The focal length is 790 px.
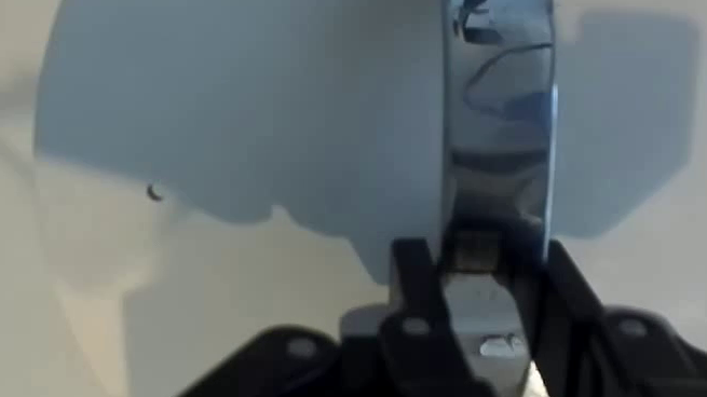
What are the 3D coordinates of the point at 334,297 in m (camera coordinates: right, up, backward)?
(-0.005, -0.025, -0.198)

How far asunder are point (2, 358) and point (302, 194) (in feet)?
0.926

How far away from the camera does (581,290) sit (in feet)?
0.470

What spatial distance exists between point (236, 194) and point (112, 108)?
0.035 m

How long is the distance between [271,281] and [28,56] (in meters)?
0.222

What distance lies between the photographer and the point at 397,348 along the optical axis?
12.1 centimetres

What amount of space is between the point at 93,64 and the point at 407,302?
0.307ft

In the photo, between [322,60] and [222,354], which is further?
[222,354]

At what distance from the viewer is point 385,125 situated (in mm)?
180

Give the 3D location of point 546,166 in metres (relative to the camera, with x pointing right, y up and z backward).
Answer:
(0.037, 0.006, -0.154)

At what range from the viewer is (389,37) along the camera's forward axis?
173 mm

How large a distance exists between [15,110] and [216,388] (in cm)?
29.9

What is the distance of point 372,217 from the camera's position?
0.188 meters

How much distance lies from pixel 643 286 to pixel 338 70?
3.49 inches

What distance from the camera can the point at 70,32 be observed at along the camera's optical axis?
0.178m

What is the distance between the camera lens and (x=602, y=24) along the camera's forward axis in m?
0.170

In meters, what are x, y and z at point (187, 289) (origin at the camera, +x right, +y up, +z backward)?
(-0.043, -0.023, -0.202)

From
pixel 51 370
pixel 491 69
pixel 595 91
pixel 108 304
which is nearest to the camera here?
pixel 491 69

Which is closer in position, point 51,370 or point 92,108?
point 92,108

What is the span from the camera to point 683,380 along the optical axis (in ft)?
0.351

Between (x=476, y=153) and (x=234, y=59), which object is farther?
(x=234, y=59)

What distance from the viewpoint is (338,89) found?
178mm

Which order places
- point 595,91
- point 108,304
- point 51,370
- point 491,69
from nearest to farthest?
point 491,69 → point 595,91 → point 108,304 → point 51,370
